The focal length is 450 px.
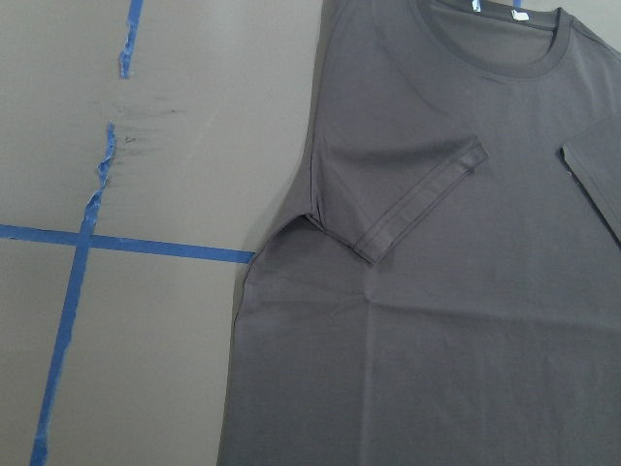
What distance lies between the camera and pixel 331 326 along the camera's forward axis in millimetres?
363

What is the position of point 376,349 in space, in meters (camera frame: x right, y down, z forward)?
(0.053, 0.092, 0.365)

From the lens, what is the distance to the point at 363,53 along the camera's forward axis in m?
0.450

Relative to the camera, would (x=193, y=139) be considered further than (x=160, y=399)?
Yes

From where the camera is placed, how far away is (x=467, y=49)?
0.480 metres

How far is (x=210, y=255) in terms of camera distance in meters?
0.358

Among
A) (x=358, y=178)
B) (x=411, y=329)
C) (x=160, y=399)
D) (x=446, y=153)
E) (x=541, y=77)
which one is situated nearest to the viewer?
(x=160, y=399)

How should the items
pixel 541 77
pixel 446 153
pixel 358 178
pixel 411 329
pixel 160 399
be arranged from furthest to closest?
pixel 541 77 > pixel 446 153 > pixel 358 178 > pixel 411 329 > pixel 160 399

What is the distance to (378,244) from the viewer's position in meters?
0.392

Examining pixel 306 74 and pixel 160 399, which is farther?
pixel 306 74

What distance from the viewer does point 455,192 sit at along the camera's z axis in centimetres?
42.4

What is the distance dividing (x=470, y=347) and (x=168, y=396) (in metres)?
0.245

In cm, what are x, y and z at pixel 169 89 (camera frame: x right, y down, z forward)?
(-12.3, -12.7, 39.2)

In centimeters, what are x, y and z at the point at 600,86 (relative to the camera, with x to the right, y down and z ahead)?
(32.8, -16.9, 50.9)

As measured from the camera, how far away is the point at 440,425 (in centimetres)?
35.9

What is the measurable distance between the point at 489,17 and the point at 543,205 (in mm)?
223

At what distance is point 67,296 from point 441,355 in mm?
295

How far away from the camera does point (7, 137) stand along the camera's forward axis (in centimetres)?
35.1

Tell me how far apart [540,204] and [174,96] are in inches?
14.14

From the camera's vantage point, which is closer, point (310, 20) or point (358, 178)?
point (358, 178)

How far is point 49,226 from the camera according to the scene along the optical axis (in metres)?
0.339

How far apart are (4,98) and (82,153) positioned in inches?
3.04

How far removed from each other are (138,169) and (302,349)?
19.6 centimetres
